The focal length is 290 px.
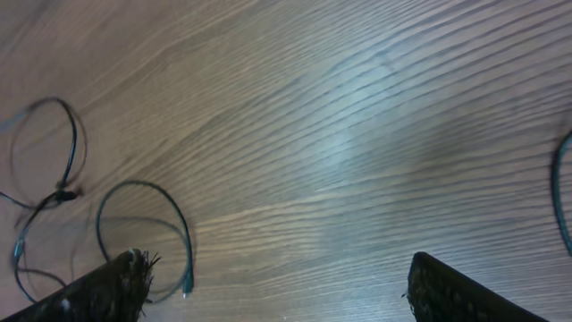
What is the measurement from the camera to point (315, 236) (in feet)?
1.06

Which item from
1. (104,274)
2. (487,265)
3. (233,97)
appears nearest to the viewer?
(104,274)

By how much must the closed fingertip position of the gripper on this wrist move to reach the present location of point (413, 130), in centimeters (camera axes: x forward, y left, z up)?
(17.6, -12.2, 6.3)

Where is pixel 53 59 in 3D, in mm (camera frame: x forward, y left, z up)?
(437, 351, 153)

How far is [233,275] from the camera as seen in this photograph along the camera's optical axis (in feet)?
1.23

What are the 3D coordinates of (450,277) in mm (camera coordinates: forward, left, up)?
(73, -42, -30)

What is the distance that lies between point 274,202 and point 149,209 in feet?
0.65

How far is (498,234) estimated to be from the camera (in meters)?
0.26

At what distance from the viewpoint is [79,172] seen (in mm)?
455

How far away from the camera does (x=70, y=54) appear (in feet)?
1.38

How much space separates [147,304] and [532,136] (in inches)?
20.72

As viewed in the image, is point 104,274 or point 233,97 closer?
point 104,274

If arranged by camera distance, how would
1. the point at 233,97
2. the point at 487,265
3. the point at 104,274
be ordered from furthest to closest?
the point at 233,97 → the point at 487,265 → the point at 104,274

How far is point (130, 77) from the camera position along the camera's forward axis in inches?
15.18

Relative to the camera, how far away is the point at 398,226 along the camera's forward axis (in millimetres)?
289

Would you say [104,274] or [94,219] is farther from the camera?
[94,219]

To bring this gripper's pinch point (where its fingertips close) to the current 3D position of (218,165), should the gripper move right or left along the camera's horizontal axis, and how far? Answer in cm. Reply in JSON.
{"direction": "left", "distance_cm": 7.9}

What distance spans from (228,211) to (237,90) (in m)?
0.15

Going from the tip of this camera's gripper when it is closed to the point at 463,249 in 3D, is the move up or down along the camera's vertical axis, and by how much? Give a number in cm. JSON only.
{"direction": "down", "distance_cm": 4.9}

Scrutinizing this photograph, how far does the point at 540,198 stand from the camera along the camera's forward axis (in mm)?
242

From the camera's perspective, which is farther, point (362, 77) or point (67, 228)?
point (67, 228)

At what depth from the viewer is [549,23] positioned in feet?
0.73

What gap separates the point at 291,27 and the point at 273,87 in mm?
63

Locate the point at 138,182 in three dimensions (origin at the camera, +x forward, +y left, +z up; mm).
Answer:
(411, 207, -33)

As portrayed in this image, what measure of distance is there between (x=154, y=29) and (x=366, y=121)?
0.931ft

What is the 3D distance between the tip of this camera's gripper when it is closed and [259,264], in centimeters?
28.0

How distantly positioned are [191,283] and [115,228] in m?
0.15
